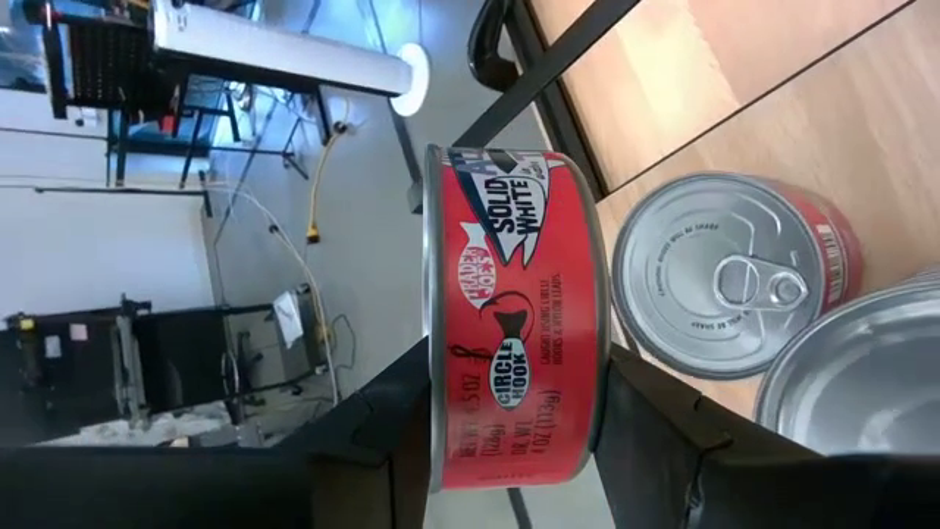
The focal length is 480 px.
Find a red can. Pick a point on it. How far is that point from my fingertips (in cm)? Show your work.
Where the fingertips would meet: at (518, 351), depth ≈ 11.0 cm
Red can: at (517, 294), depth ≈ 8.7 cm
Forward = object depth − fingertip depth = 8.7 − 11.0 = -2.3 cm
Right of the fingertips ≈ -0.2 cm
Down from the fingertips ≈ -1.4 cm
Total distance = √(forward² + right² + down²) = √((-2.3)² + (-0.2)² + (-1.4)²) = 2.7 cm
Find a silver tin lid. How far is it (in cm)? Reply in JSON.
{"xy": [849, 388], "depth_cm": 11.0}
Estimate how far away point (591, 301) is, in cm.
9.0
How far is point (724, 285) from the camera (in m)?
0.190
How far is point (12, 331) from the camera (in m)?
2.253
